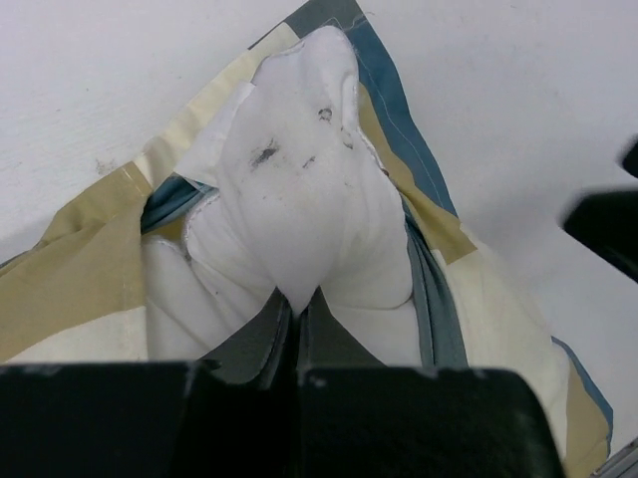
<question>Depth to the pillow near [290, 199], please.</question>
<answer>4.7 inches</answer>
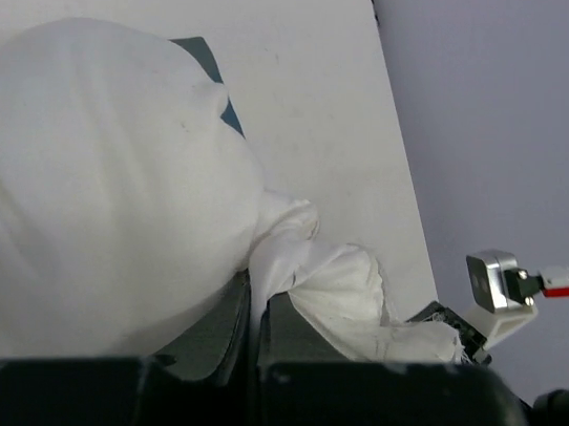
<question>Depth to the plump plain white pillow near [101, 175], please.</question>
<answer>5.6 inches</answer>
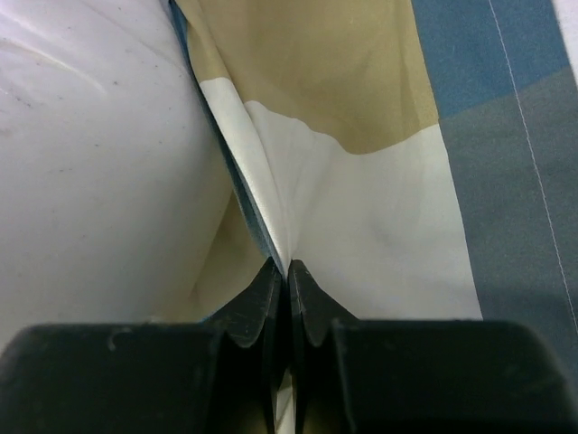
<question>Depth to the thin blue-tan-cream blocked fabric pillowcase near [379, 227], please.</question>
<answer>7.7 inches</answer>
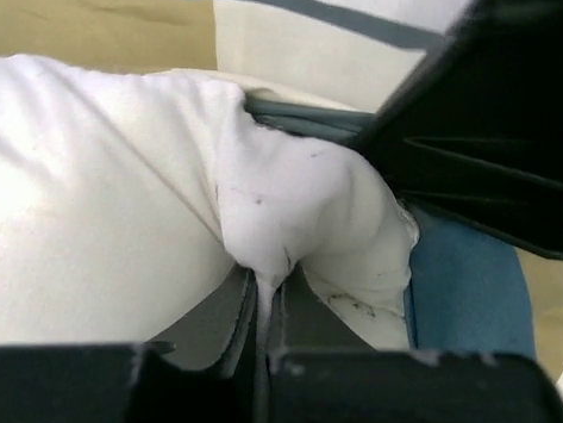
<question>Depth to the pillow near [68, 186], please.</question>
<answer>5.7 inches</answer>
